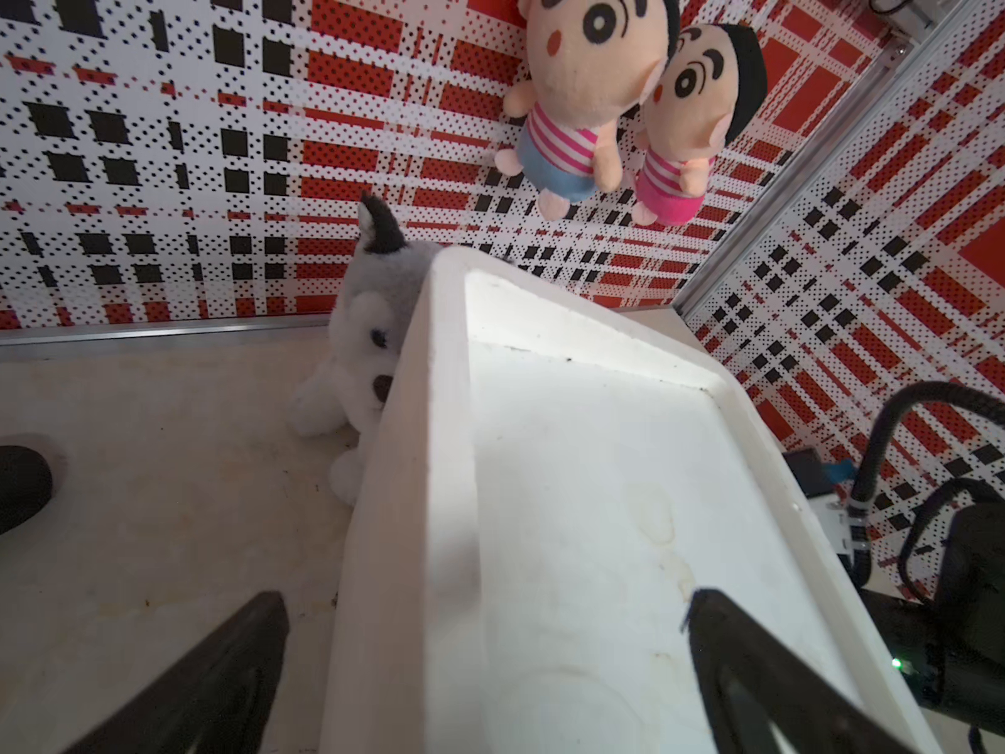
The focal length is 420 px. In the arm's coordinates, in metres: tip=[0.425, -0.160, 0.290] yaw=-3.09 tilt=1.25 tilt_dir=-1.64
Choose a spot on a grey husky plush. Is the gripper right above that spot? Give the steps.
Grey husky plush: pixel (343, 394)
Going straight down, the gripper lands at: (469, 625)
Error right in the picture ≈ -0.052 m
Error up in the picture ≈ 0.165 m
Picture right, in the arm's axes = (cos(yaw), sin(yaw)) = (cos(-3.09), sin(-3.09)) = (-0.999, -0.052)
Picture up, in the arm's axes = (-sin(yaw), cos(yaw)) = (0.052, -0.999)
Move = error right × picture right + error up × picture up = -0.052 × (-0.999, -0.052) + 0.165 × (0.052, -0.999) = (0.061, -0.162) m
Goal = tip + move = (0.425, -0.160) + (0.061, -0.162) = (0.486, -0.322) m
Length of the move = √(0.061² + (-0.162)²) = 0.173 m
Lined up (within 0.02 m)? 0.173 ≥ 0.02, so no
